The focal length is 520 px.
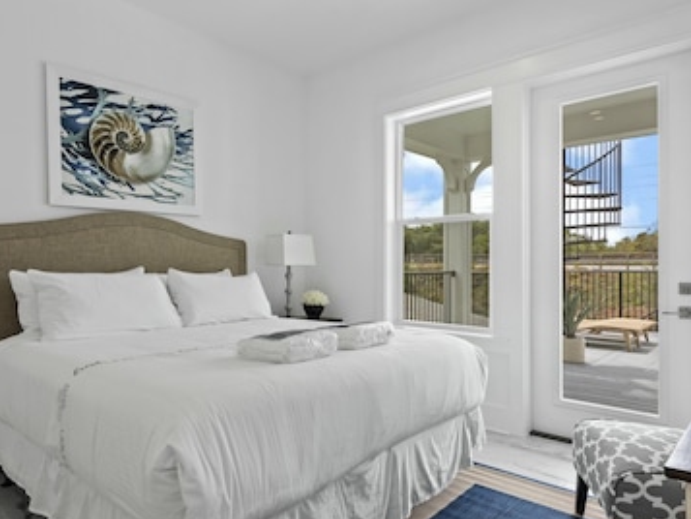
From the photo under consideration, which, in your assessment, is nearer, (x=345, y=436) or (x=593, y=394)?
(x=345, y=436)

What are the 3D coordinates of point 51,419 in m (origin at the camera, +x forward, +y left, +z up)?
(1.76, 1.06, -0.57)

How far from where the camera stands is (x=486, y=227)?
12.2 ft

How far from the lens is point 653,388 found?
312 cm

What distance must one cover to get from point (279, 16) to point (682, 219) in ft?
9.02

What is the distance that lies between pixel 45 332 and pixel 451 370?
195 cm

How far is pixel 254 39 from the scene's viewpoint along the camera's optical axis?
3.96m

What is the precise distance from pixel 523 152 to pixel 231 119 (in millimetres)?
2131

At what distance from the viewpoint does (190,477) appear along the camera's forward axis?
1.24 m

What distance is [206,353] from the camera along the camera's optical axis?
2071 mm

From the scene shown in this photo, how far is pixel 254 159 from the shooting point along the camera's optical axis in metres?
4.22

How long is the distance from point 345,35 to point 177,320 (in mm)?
2452

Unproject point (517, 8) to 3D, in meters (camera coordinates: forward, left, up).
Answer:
(3.46, -1.05, 1.57)

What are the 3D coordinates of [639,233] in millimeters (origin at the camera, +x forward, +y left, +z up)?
(3173, -1640, 143)

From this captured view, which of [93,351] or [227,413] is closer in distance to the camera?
[227,413]

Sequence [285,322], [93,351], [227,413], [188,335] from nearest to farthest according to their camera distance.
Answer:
[227,413]
[93,351]
[188,335]
[285,322]

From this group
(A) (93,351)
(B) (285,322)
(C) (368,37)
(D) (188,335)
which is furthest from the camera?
(C) (368,37)

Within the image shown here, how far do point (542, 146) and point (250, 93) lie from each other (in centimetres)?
222

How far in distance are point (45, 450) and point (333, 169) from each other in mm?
3153

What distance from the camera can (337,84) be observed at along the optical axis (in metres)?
4.45

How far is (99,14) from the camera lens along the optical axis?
317cm

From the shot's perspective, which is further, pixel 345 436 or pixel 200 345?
pixel 200 345

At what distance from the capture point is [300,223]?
4601 millimetres
